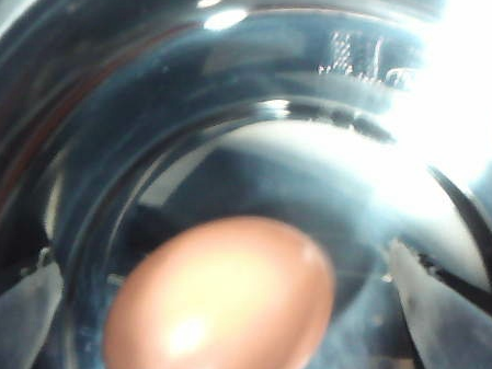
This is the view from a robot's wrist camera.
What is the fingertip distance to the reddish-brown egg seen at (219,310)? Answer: roughly 31 millimetres
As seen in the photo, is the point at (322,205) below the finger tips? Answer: no
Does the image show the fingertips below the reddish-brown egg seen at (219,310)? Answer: no
